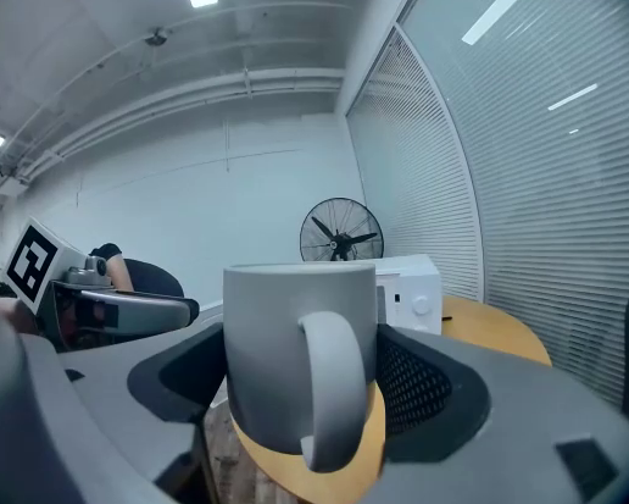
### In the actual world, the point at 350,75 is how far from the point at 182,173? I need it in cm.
Close to 209 cm.

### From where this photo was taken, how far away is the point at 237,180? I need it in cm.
Somewhere near 178 cm.

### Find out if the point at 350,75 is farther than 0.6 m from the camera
Yes.

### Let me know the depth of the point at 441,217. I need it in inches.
36 in from the camera.

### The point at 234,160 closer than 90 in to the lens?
Yes.

